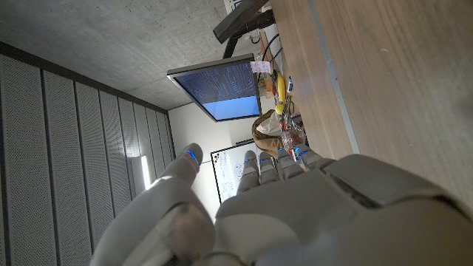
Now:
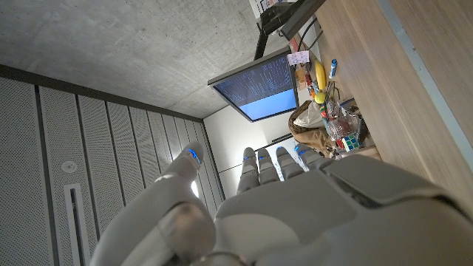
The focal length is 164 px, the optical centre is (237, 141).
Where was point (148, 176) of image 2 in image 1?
[91, 166]
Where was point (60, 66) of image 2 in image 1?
out of view
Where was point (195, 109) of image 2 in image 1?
[159, 99]
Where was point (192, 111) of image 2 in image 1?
[156, 100]
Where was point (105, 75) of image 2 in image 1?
[43, 38]
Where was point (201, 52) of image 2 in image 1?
[170, 40]
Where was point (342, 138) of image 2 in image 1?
[292, 149]
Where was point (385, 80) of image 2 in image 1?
[319, 102]
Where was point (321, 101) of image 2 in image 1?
[280, 112]
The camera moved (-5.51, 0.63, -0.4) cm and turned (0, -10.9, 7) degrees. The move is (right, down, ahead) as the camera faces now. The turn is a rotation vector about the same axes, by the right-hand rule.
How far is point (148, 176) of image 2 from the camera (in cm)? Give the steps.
Match in image 1: (91, 166)
Lens distortion: small
With the camera's turn undone = (91, 166) rotated by (0, 10.9, -7) degrees = (143, 176)
Disparity in x = 143 − 148 = -5 px, too small to triangulate
Depth by eye ≈ 153.5 cm
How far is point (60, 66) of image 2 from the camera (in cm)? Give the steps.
Match in image 1: out of view, so can't triangulate
Depth by eye ≈ 109.6 cm
